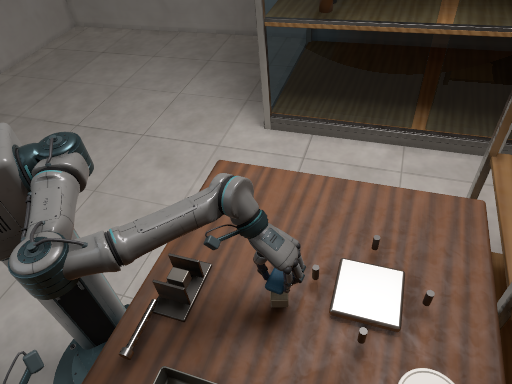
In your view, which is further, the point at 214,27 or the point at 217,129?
the point at 214,27

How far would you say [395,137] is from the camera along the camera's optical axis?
245.0cm

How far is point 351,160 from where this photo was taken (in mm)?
2418

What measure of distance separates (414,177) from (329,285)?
1.595 metres

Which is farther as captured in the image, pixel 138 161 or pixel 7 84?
pixel 7 84

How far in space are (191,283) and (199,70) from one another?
2.898m

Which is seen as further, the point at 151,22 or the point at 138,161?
the point at 151,22

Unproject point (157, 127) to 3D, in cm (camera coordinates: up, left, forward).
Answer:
(48.3, 73.7, 287.1)

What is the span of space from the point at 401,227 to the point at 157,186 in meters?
1.720

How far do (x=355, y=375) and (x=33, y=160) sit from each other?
0.779m

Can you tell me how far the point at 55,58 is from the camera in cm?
393.8

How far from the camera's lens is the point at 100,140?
2.812 meters

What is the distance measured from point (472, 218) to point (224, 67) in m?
2.878

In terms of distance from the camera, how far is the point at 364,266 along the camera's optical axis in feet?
2.950

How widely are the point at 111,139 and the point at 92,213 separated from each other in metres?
0.745

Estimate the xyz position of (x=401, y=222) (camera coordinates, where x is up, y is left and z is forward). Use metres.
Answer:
(-0.080, -0.384, 1.011)

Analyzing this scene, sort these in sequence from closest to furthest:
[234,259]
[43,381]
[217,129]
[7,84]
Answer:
1. [234,259]
2. [43,381]
3. [217,129]
4. [7,84]

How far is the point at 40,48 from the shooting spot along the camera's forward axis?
4.162 m

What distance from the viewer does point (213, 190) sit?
0.706m

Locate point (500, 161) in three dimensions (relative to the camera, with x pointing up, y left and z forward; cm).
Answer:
(11.1, -89.3, 140.1)

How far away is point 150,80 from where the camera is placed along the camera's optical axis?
134.53 inches

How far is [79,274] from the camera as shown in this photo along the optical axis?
63.7 cm

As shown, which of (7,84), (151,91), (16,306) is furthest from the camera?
(7,84)
